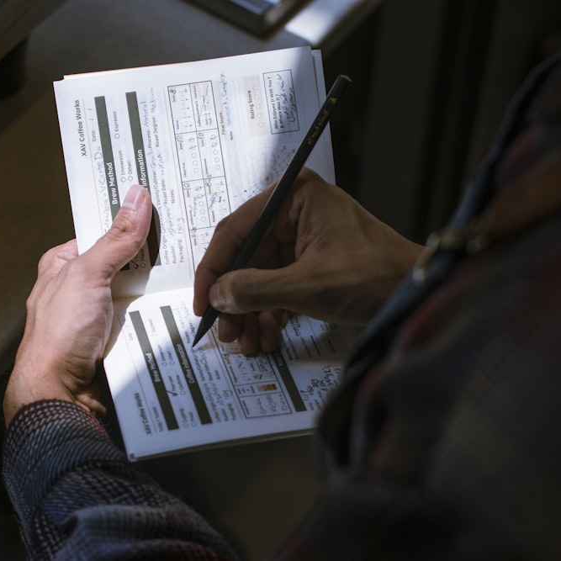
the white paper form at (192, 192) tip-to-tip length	222 millimeters
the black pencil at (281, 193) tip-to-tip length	177 millimeters
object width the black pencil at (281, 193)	8 millimeters
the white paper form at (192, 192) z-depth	749 millimeters
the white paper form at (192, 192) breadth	152 millimeters
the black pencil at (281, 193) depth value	733 millimeters
